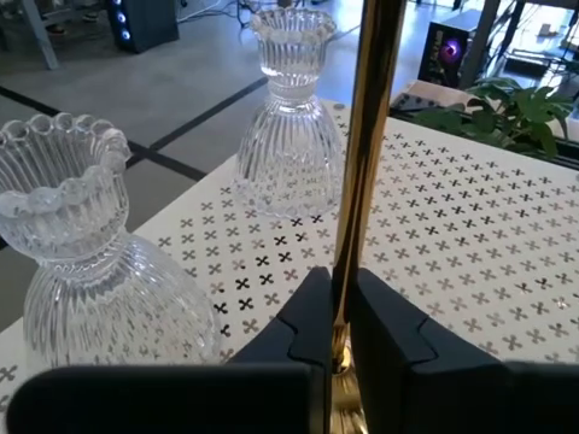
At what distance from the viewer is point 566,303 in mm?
167

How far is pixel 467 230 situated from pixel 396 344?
157mm

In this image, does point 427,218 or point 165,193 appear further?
point 165,193

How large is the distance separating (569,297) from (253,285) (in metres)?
0.142

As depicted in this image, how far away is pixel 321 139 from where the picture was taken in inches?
8.28

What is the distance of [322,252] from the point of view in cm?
19.1

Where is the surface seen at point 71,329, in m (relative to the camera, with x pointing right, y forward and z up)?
(-0.064, 0.117, -0.033)

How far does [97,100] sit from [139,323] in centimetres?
250.3

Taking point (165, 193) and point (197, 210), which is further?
point (165, 193)

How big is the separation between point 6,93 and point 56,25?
3.339 ft

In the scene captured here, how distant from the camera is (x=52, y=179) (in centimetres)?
10.3

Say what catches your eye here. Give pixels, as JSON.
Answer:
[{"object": "thin stem", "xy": [366, 133]}]

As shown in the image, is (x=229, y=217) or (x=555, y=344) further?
(x=229, y=217)

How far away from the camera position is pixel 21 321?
0.164 meters

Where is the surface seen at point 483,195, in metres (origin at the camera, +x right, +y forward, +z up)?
(0.113, 0.222, 0.012)

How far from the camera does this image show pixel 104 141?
0.342 feet

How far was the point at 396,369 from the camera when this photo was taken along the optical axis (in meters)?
0.062

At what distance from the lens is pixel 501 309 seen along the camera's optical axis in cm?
16.5
